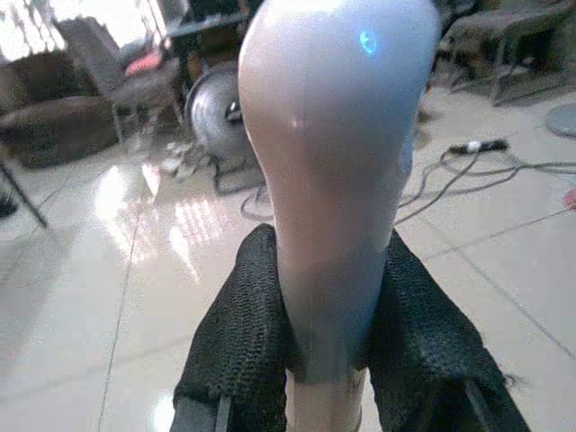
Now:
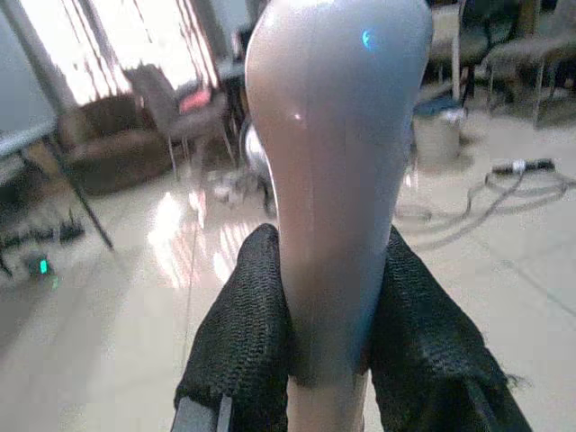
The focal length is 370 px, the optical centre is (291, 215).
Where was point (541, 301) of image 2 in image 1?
[485, 288]
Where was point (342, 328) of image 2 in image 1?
on the gripper
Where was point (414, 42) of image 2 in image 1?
moved
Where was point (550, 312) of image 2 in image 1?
[493, 299]
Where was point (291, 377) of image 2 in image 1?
moved
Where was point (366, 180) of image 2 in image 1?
moved
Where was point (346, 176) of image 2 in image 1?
moved
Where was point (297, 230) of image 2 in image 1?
moved
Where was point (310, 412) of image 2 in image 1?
on the gripper
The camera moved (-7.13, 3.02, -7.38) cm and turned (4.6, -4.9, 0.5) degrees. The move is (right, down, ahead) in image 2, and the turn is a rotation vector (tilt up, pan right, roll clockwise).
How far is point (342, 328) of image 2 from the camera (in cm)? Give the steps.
Match in image 1: it moves with the camera, so can't triangulate
Estimated depth: about 6.7 cm
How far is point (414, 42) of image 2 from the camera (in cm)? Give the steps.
Match in image 1: it moved, so can't triangulate
Estimated depth: about 5.8 cm
